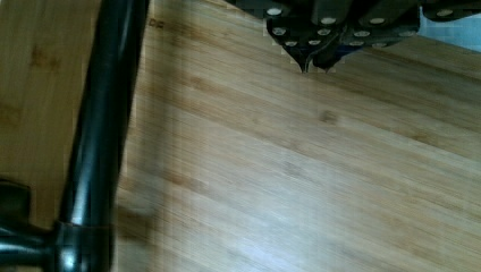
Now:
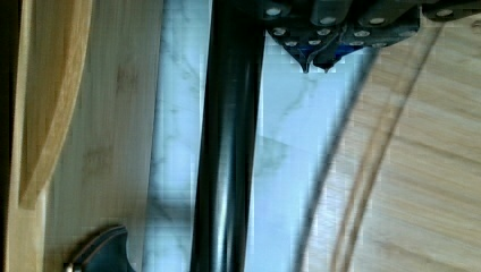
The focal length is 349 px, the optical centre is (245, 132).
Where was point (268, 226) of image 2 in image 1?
out of view
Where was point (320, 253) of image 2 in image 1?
out of view
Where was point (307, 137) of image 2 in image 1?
out of view
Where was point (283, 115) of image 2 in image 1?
out of view
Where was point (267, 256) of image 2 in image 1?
out of view
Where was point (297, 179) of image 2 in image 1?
out of view
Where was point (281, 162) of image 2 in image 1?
out of view
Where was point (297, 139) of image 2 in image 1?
out of view
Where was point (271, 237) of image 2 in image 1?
out of view
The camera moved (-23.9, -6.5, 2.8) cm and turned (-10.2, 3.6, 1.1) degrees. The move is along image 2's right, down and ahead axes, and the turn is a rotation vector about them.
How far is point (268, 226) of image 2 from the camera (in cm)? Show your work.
In image 1: out of view, so can't triangulate
Depth by eye ≈ 20.8 cm
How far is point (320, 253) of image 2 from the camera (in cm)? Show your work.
In image 1: out of view, so can't triangulate
Depth by eye ≈ 19.6 cm
